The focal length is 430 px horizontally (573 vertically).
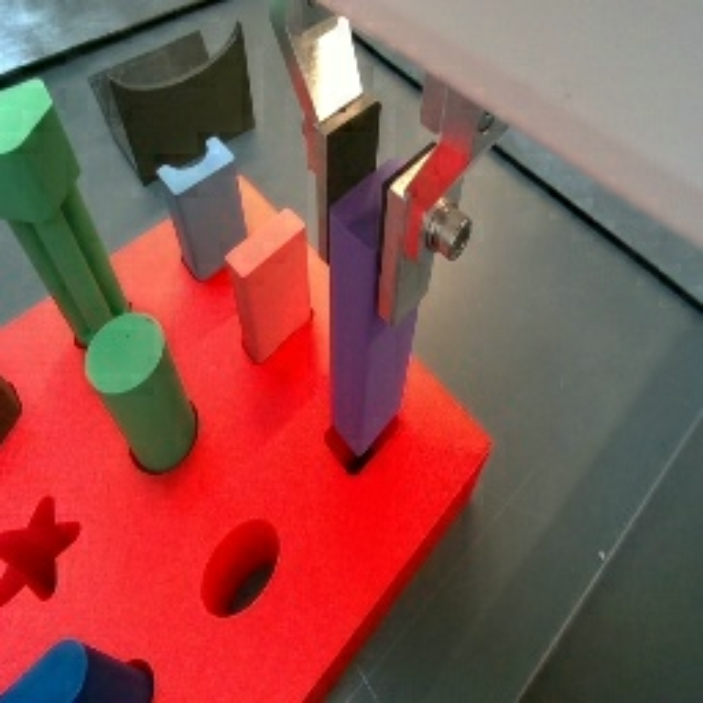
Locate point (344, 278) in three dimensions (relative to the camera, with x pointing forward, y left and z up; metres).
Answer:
(0.146, 0.000, 0.019)

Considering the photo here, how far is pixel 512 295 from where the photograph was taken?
33.0 cm

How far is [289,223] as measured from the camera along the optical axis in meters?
0.214

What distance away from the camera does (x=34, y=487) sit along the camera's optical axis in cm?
20.6

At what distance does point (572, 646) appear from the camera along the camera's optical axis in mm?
210

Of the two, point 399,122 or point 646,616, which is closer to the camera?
point 646,616

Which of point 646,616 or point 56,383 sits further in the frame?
point 56,383

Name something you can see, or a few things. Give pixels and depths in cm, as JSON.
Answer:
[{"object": "taller", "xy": [56, 215], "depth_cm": 18.7}, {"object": "star", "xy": [28, 550], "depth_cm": 19.3}, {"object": "circle", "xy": [243, 569], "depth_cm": 21.7}]

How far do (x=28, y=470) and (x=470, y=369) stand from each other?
26.1 centimetres

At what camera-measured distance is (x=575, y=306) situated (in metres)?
0.324

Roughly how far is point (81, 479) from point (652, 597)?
0.270 m

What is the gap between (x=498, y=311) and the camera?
322 millimetres

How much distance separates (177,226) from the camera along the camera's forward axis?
9.93 inches

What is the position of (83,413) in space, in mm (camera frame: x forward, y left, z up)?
(225, 137, -23)

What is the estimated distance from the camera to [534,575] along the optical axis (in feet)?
0.770

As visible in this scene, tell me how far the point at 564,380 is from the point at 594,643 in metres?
0.133

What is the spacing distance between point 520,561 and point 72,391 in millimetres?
256

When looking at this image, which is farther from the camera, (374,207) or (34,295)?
(34,295)
